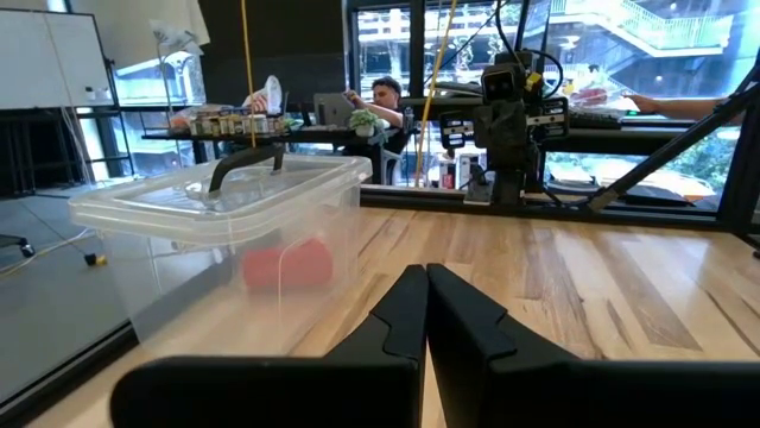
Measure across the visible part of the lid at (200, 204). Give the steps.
Actual size ≈ 28.0 cm
Endpoints: (75, 223), (360, 182)
Size in pixels = √((360 - 75)² + (223 - 182)²) = 288 px
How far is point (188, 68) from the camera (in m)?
3.719
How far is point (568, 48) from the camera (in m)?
2.991
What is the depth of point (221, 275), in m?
0.345
